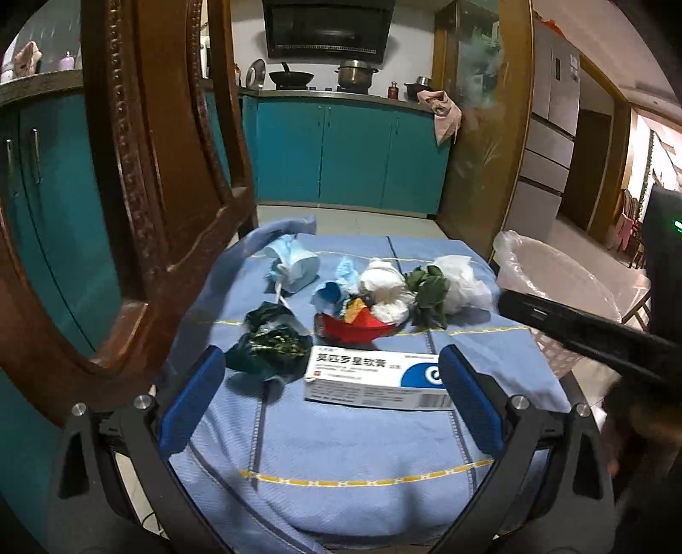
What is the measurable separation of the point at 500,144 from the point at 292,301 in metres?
1.273

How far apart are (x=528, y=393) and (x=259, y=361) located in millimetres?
264

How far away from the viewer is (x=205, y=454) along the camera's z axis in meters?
0.131

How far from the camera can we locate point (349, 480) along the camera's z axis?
146mm

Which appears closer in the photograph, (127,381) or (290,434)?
(127,381)

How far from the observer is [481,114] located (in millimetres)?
1102

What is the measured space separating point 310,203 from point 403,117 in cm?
85.2

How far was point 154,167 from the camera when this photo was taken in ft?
0.523

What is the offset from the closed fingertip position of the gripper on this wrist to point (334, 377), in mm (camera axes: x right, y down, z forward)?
(4, 49, 71)

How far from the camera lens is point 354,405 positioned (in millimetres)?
203

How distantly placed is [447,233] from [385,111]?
0.889 metres

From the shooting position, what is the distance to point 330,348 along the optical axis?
0.230 meters

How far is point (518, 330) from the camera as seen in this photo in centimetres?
27.3

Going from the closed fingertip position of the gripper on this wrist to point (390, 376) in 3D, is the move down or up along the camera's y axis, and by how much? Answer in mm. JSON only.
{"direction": "down", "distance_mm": 50}

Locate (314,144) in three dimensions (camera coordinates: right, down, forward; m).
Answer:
(-0.099, -0.821, 1.509)

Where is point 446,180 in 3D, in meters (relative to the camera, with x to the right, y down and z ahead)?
(0.806, -0.657, 1.622)

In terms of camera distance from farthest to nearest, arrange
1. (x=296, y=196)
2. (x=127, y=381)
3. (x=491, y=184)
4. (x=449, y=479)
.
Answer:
(x=296, y=196), (x=491, y=184), (x=449, y=479), (x=127, y=381)

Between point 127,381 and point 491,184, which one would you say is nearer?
point 127,381

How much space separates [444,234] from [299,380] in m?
1.628

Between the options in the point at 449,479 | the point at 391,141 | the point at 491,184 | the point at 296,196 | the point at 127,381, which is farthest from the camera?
the point at 296,196

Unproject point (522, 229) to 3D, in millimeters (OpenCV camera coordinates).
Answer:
(1490, -350, 1611)

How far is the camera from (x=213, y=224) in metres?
0.266

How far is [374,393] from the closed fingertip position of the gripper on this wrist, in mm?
99

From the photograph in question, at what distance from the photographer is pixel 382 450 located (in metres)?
0.168

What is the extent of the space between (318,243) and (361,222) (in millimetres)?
1242

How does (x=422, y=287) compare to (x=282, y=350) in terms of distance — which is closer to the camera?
(x=282, y=350)

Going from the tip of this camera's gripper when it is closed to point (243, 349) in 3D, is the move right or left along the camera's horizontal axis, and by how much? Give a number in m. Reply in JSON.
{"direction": "left", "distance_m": 0.068}
